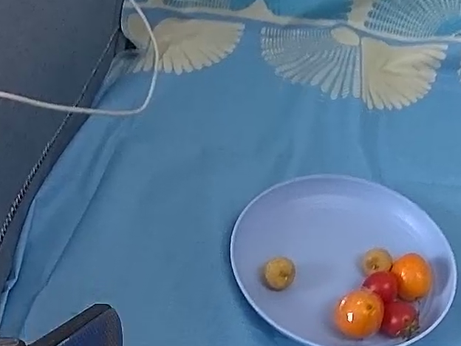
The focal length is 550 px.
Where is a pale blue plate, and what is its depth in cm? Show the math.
Pixel: (321, 222)
Endpoints: (235, 225), (450, 303)
Span in pixels = √((450 − 235)² + (303 − 225)²) = 229 px
Real span ≈ 19.2 cm
Distance from the camera = focal length × real span / span in pixels = 550 × 19.2 / 229 = 46.1 cm
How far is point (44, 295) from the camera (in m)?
0.403
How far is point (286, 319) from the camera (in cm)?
42.0
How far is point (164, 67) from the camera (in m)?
0.664
